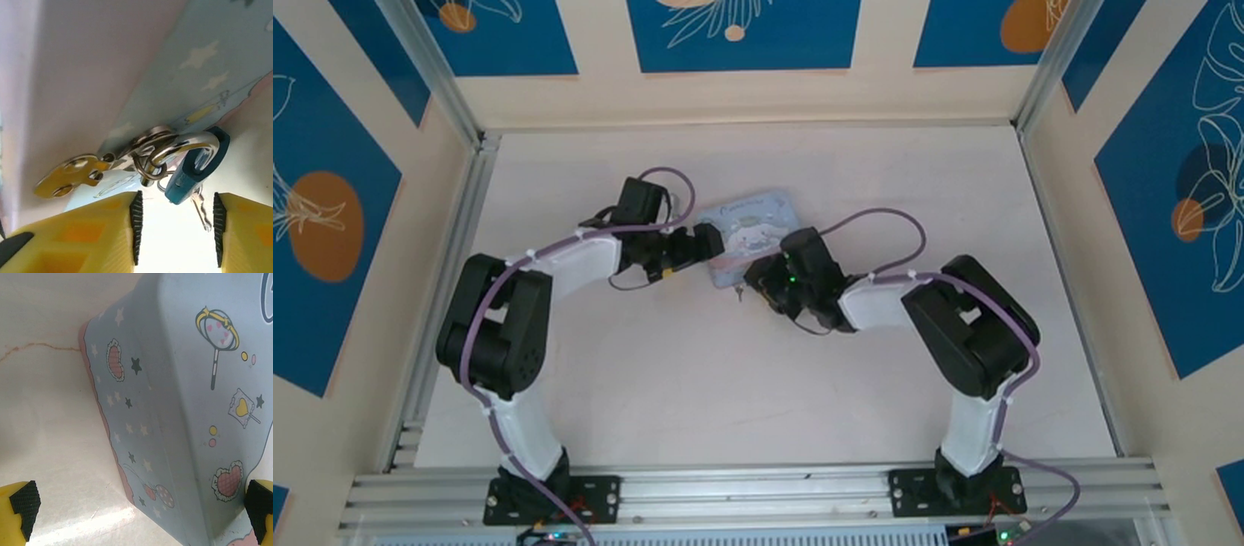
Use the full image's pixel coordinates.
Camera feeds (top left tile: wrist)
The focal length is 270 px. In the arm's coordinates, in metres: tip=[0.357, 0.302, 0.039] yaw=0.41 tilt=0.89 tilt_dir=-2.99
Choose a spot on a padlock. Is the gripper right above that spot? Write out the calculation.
Padlock: pixel (188, 170)
Going straight down, the gripper lands at: (186, 200)
Error right in the picture ≈ -0.002 m
Error up in the picture ≈ 0.012 m
Picture right, in the arm's axes = (cos(yaw), sin(yaw)) = (cos(0.41), sin(0.41)) = (0.917, 0.399)
Picture up, in the arm's axes = (-sin(yaw), cos(yaw)) = (-0.399, 0.917)
Move = error right × picture right + error up × picture up = -0.002 × (0.917, 0.399) + 0.012 × (-0.399, 0.917) = (-0.007, 0.010) m
Target = tip + move = (0.357, 0.302) + (-0.007, 0.010) = (0.350, 0.312) m
Distance to move = √((-0.007)² + 0.010²) = 0.012 m
Lined up (within 0.02 m)? 0.012 < 0.02, so yes
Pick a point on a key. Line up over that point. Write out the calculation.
Key: pixel (198, 208)
Going straight down, the gripper lands at: (186, 200)
Error right in the picture ≈ -0.018 m (measured in the arm's xy plane; from this camera angle, the point appears right of the landing spot)
Error up in the picture ≈ -0.023 m
Picture right, in the arm's axes = (cos(yaw), sin(yaw)) = (cos(0.41), sin(0.41)) = (0.917, 0.399)
Picture up, in the arm's axes = (-sin(yaw), cos(yaw)) = (-0.399, 0.917)
Move = error right × picture right + error up × picture up = -0.018 × (0.917, 0.399) + (-0.023) × (-0.399, 0.917) = (-0.007, -0.028) m
Target = tip + move = (0.357, 0.302) + (-0.007, -0.028) = (0.350, 0.274) m
Distance to move = √((-0.007)² + (-0.028)²) = 0.029 m
Lined up to begin with (within 0.02 m)? 0.029 ≥ 0.02, so no
